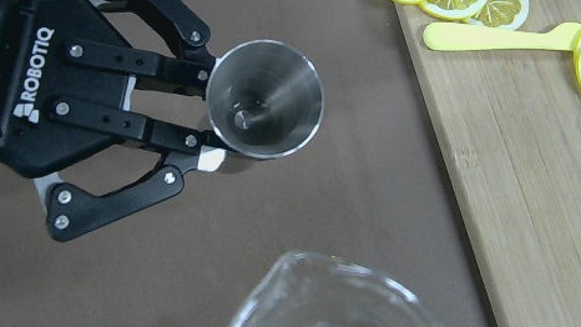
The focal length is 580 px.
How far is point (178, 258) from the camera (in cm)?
39.5
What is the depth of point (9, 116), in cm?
24.0
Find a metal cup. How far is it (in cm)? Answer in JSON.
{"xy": [266, 99], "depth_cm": 27.5}
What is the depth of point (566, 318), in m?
0.37
